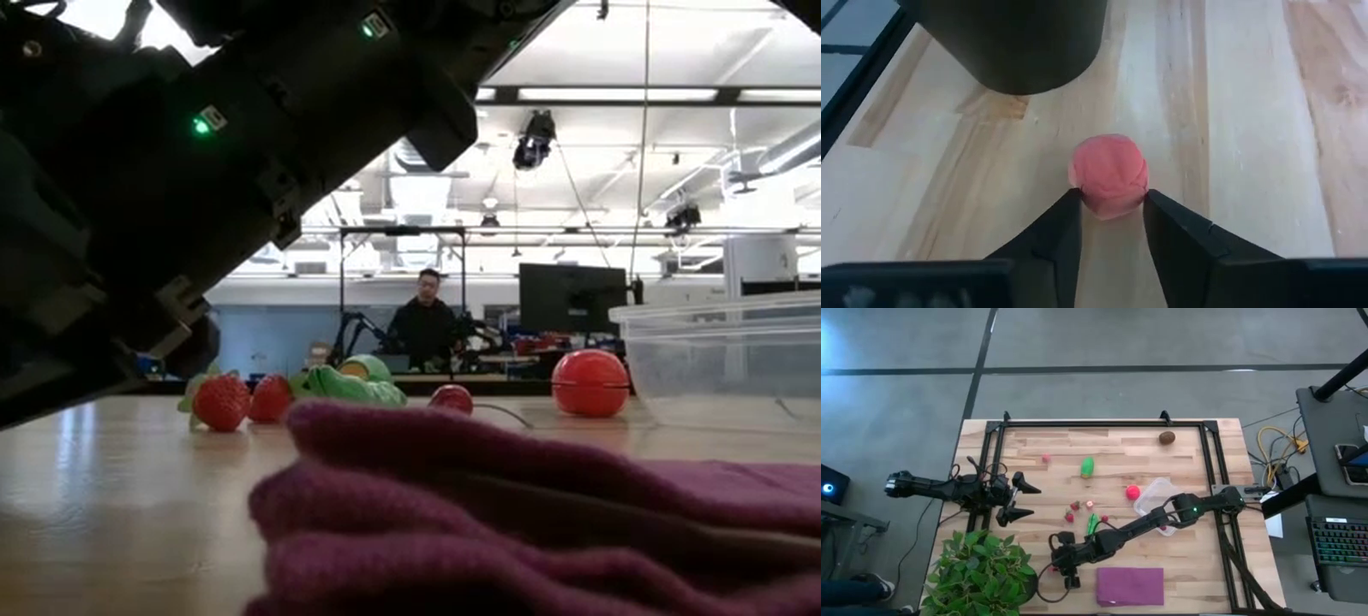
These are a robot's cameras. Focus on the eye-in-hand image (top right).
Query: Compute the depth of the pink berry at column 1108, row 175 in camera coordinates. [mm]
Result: 102 mm
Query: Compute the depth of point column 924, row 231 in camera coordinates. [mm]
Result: 119 mm
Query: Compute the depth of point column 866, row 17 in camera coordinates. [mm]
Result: 197 mm
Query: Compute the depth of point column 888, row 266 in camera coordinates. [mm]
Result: 34 mm
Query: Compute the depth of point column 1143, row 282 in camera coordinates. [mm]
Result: 103 mm
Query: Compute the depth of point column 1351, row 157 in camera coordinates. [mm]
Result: 119 mm
